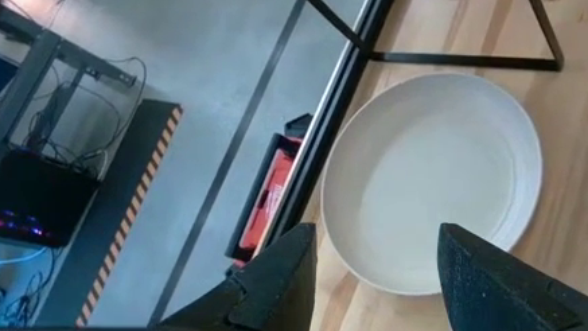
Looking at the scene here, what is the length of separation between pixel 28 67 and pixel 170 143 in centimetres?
100.4

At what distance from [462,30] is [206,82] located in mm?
2163

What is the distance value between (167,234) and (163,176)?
360mm

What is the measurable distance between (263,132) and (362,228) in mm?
1611

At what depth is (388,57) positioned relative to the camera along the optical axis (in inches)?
18.51

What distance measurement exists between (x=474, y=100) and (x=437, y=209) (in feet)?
0.333

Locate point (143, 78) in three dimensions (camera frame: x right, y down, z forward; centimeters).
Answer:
(-97.6, -56.9, 298.2)

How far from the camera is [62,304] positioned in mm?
2531

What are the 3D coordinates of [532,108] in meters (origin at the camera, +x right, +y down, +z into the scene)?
(0.202, -0.049, 0.348)

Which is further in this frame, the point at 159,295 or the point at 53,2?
the point at 53,2

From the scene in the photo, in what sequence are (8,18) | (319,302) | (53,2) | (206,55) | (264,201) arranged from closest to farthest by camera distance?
(319,302) → (264,201) → (206,55) → (8,18) → (53,2)

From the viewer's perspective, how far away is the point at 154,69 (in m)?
2.936

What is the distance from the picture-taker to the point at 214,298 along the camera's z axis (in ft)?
0.225

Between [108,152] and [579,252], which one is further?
[108,152]

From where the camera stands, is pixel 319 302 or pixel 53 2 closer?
pixel 319 302

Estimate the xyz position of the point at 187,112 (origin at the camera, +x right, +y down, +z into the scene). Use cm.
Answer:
(-57.3, -29.1, 247.1)

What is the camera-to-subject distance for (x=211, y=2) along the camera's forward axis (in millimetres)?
2797

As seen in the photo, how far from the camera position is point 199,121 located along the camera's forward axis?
2.358m

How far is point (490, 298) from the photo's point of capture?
0.073m

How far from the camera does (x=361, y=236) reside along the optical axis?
405 millimetres

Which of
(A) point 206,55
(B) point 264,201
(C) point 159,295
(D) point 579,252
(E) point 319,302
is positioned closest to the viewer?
(D) point 579,252

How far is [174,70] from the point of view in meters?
2.757

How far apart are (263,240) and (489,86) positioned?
0.279 metres
